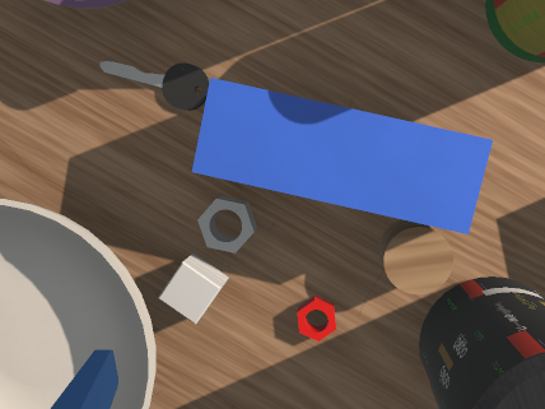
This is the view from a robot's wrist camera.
For this image, determine the depth of the nut at <312, 329>.
1. 29.3cm
2. 16.4cm
1.
Estimate the distance between the camera and the cylinder at <415, 256>.
1. 26.1cm
2. 7.1cm
3. 13.6cm
1.
Give me the range from the camera to the spot at pixel <307, 69>.
1. 56.7cm
2. 28.5cm
2.
Find the distance between the block at <341, 156> and the camera.
1. 5.7cm
2. 22.7cm
3. 11.4cm
2.
Along the viewing direction, how far away is the spot at pixel <375, 54>?
1. 28.1cm
2. 16.6cm
1.
How far is the spot at pixel <465, 245> from where the picture was taken?
1. 28.6cm
2. 14.2cm
3. 57.8cm
4. 7.0cm
1.
what is distance of the spot at pixel <168, 121> to the camera
1. 29.6cm
2. 106.5cm
3. 56.2cm
4. 202.0cm
1.
